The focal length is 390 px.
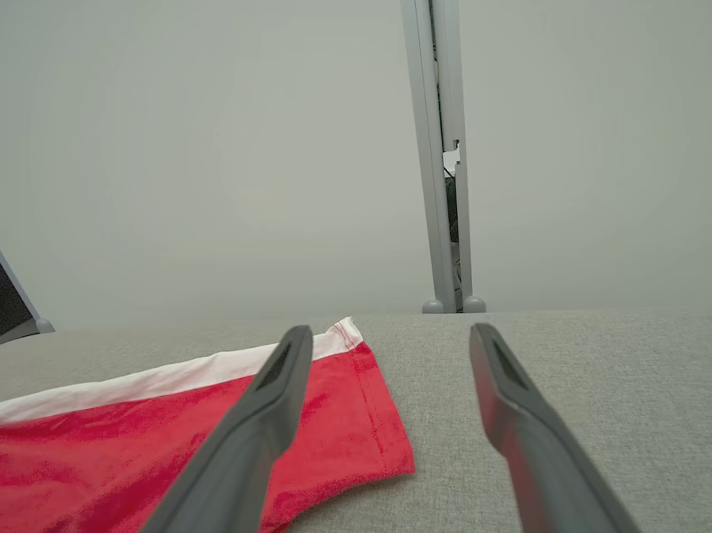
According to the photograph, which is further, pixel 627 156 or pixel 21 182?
pixel 21 182

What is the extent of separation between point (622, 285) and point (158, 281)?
87.0 centimetres

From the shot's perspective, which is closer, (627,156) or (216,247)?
(627,156)

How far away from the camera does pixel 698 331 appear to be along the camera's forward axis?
0.292 meters

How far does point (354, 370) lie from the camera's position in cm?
29.4

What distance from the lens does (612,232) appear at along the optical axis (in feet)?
1.868

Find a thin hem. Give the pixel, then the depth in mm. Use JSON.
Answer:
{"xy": [386, 429], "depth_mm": 228}

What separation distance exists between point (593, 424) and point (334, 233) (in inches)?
20.85

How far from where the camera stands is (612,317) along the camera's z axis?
33.9 centimetres

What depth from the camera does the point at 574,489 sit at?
5.8 centimetres

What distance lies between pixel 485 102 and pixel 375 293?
13.94 inches

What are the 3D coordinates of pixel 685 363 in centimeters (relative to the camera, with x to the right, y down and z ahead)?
(23.6, 6.9, 25.4)

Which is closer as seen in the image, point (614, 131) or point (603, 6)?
point (603, 6)

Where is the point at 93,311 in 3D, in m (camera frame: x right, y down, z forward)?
(-0.605, 0.107, 0.932)

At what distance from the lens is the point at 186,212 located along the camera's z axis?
0.754 metres

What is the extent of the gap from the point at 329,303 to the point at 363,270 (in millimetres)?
102

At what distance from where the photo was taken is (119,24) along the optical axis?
2.130ft

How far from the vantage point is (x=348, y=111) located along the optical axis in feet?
1.994
